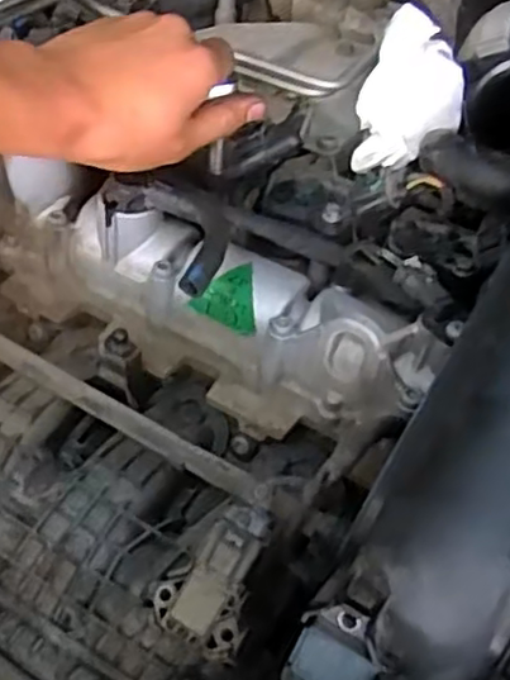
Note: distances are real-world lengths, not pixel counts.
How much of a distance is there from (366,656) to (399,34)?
397 mm

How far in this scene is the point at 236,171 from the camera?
1.746 ft

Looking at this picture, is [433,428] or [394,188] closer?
[433,428]

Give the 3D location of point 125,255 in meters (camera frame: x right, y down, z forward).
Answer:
(-0.082, -0.053, 0.508)

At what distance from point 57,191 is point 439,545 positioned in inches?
13.17

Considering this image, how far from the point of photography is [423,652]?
0.337 metres

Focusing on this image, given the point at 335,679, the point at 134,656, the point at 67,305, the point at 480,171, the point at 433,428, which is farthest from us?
the point at 67,305

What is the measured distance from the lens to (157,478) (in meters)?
0.466

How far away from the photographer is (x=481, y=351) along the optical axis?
0.377 m

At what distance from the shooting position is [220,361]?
1.659 ft

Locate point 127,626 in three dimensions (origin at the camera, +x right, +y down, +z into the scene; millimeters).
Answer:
(-67, 150, 424)

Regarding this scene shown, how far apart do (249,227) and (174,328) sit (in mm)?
81

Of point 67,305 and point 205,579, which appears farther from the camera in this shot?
point 67,305

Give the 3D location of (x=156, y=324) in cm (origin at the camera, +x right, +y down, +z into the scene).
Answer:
(-6.4, -1.0, 52.4)

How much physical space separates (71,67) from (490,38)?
0.283 metres

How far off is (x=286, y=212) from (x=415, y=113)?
0.119m

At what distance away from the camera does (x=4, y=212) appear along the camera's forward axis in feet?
1.775

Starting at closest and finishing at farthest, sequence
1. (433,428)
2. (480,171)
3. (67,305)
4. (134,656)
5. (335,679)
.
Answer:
1. (335,679)
2. (433,428)
3. (134,656)
4. (480,171)
5. (67,305)

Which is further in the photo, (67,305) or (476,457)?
(67,305)

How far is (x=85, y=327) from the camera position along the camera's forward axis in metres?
0.551

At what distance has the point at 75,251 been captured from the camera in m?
0.524

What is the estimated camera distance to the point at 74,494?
0.455 m

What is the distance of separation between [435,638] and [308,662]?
5.2cm
